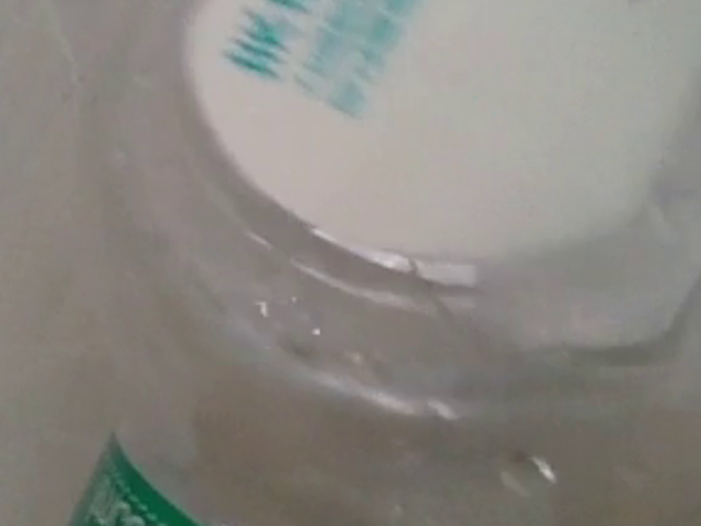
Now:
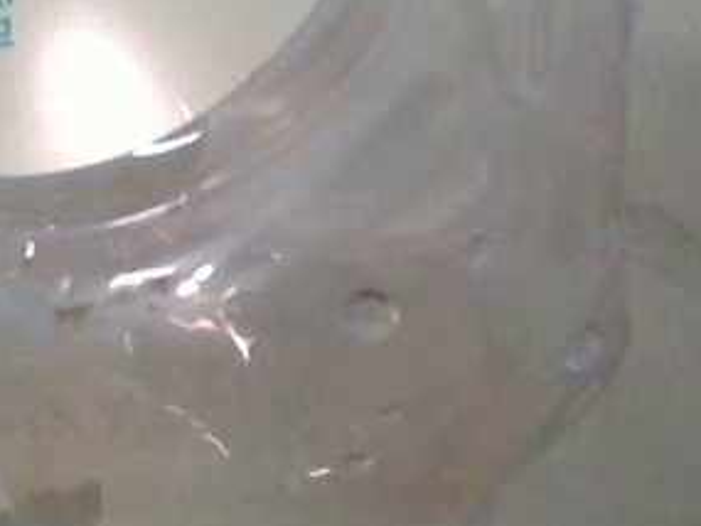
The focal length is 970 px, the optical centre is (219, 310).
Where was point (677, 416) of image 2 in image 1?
out of view
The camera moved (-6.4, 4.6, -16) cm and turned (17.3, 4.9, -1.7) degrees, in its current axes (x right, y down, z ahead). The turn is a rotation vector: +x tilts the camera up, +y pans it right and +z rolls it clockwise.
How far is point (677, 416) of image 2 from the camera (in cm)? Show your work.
Same point in image 1: out of view, so can't triangulate
Depth: about 24.3 cm
